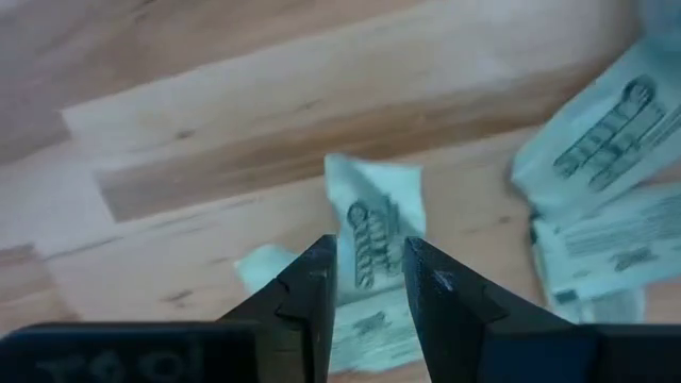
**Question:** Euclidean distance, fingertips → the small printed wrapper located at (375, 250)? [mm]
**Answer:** Approximately 10 millimeters.

